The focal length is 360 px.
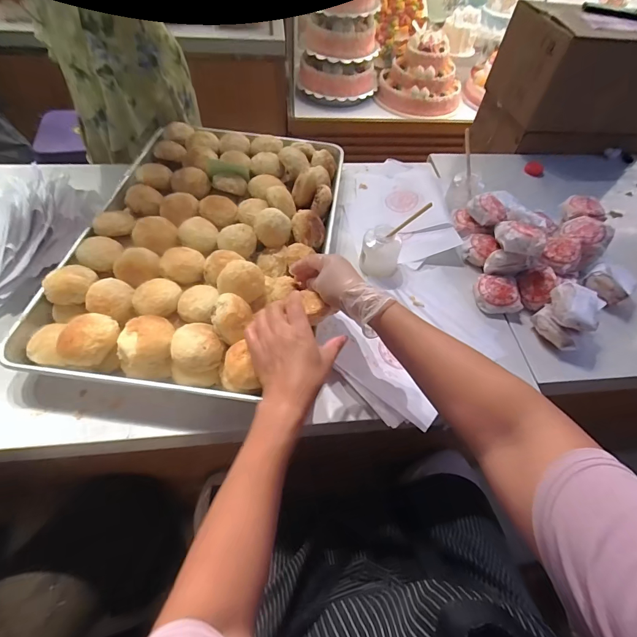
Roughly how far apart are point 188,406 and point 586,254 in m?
0.680

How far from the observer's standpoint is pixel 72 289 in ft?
1.643

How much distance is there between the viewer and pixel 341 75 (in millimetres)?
1481

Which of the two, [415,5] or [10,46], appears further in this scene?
[415,5]

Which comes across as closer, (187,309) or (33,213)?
(187,309)

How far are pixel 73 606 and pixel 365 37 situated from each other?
182.6cm

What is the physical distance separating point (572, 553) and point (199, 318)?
445 mm

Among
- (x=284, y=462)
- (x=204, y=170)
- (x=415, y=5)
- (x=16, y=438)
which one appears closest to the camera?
(x=284, y=462)

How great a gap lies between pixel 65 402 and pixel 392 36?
6.189ft

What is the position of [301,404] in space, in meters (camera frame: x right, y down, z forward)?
(-0.017, 0.088, 0.366)

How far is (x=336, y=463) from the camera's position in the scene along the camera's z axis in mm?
677

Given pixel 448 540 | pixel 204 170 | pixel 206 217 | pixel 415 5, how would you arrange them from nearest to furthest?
pixel 448 540, pixel 206 217, pixel 204 170, pixel 415 5

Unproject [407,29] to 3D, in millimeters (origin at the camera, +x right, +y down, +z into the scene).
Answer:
(391, -1270, 1597)

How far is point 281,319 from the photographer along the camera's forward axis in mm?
417

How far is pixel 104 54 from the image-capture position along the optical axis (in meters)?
0.656

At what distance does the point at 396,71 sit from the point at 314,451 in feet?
5.224

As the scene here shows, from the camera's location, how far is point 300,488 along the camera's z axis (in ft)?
2.153

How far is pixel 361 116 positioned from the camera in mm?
1568

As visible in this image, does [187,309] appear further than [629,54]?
No

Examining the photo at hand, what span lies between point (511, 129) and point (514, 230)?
0.479 m

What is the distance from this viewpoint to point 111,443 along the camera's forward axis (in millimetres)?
460

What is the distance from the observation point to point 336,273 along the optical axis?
456 millimetres

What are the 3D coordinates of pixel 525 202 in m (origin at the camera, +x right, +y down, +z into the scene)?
(0.483, -0.271, 0.845)
